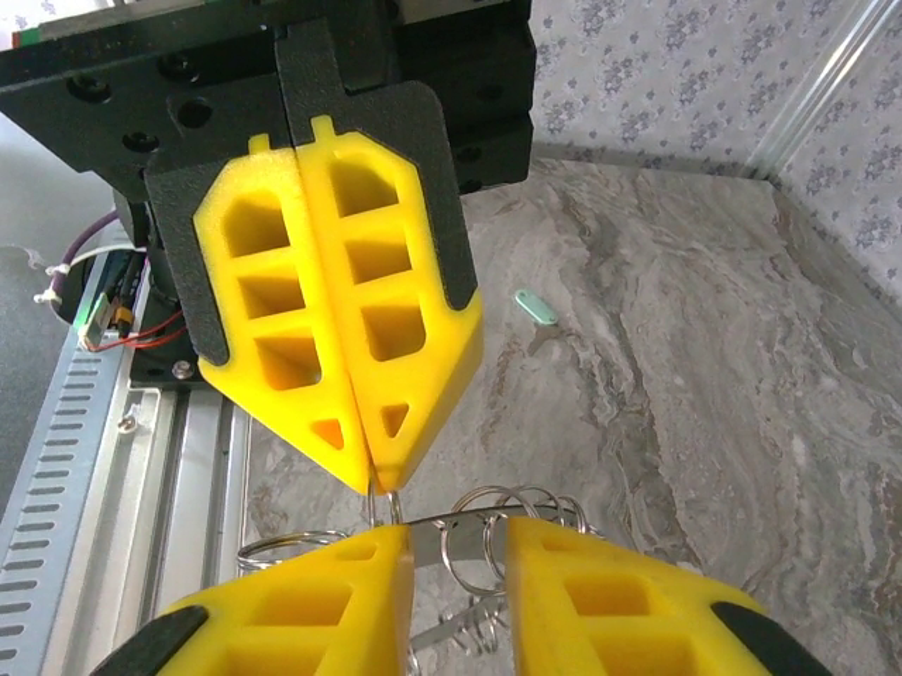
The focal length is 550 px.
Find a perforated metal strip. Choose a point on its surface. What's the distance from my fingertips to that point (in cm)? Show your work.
Where the fingertips would meet: at (459, 546), depth ≈ 9.3 cm
Perforated metal strip: at (38, 527), depth ≈ 31.1 cm
Forward = object depth − fingertip depth = 31.1 − 9.3 = 21.8 cm
Right of the fingertips ≈ -23.8 cm
Down from the fingertips ≈ 7.3 cm
Distance = √(forward² + right² + down²) = √(21.8² + (-23.8)² + 7.3²) = 33.1 cm
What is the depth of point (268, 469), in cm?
36.2
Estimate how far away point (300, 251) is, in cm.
9.3
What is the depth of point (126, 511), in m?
0.33
